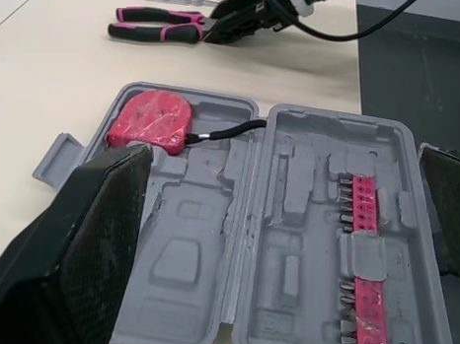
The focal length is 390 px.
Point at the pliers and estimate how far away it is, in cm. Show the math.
Pixel: (188, 27)
Endpoints: (114, 23), (210, 27)
Apparent size = sqrt((210 - 114)^2 + (27 - 23)^2) = 96 px
Physical size: about 10.4 cm
Distance from the camera = focal length * physical size / apparent size = 390 * 10.4 / 96 = 42.2 cm
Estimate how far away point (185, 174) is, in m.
0.290
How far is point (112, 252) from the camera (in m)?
0.072
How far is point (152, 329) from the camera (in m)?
0.219
